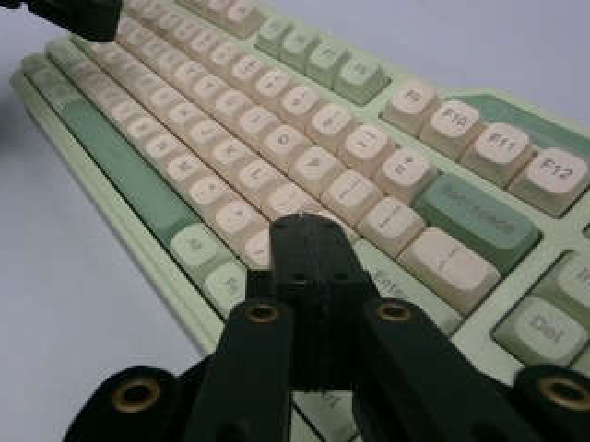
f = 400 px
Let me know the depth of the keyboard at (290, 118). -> approx. 7 inches
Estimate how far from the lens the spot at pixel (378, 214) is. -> approx. 6 inches
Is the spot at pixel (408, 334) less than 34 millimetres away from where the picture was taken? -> nope
